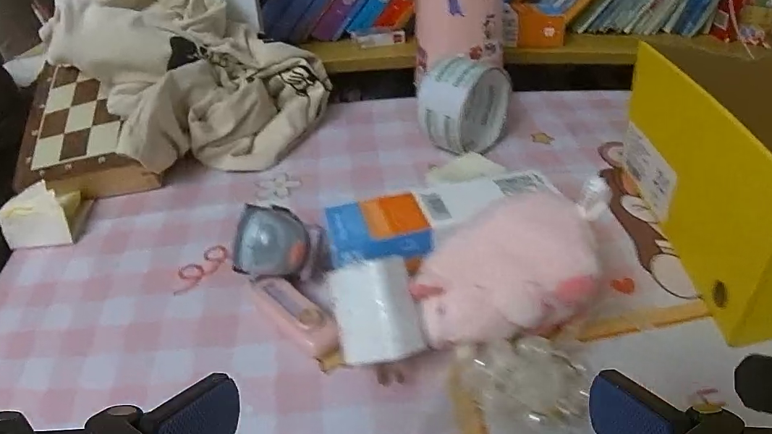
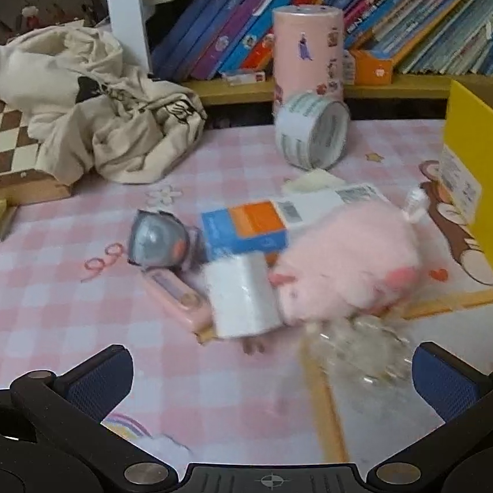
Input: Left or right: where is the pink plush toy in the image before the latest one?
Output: Right
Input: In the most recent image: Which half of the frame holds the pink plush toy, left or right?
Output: Right
